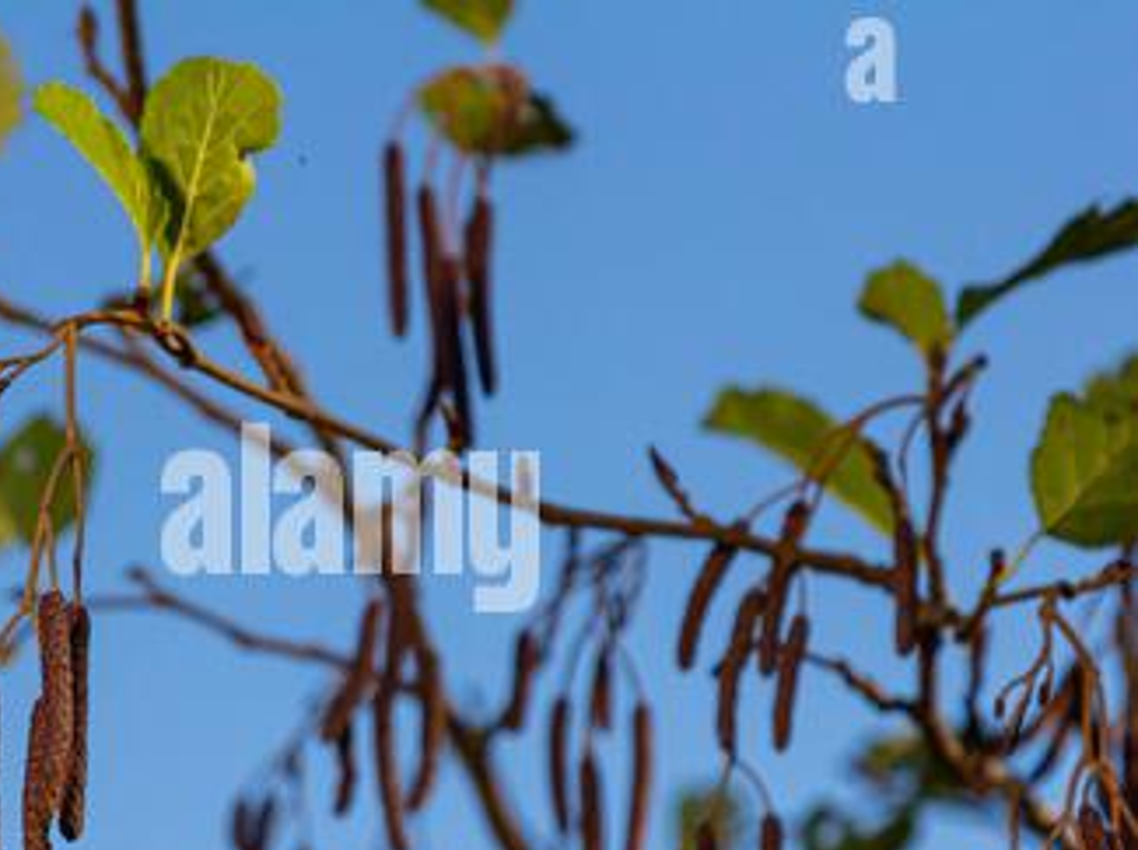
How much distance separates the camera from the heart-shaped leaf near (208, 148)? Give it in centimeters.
49.8cm
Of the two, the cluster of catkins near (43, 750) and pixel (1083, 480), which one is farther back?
pixel (1083, 480)
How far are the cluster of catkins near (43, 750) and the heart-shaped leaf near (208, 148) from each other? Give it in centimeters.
9.1cm
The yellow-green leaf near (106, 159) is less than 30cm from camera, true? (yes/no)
no
